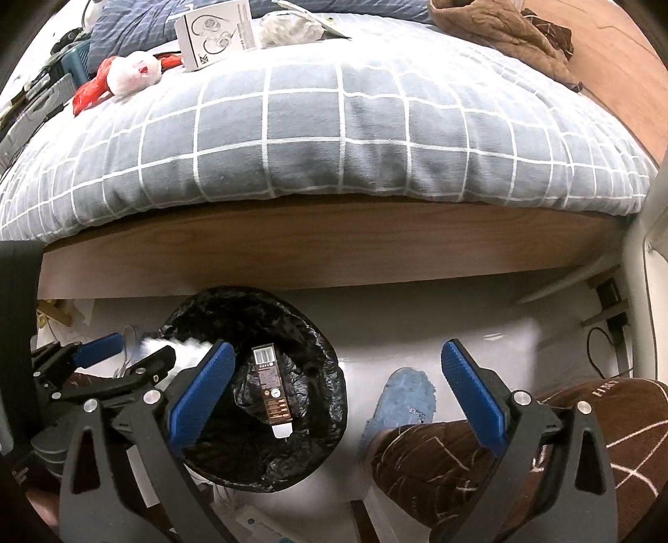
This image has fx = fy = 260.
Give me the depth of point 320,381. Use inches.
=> 11.9 in.
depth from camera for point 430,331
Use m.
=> 0.578 m from the camera.
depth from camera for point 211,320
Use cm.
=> Its depth is about 35.1 cm.
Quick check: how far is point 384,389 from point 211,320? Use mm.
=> 368 mm
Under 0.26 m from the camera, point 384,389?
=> no
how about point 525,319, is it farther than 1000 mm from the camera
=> no
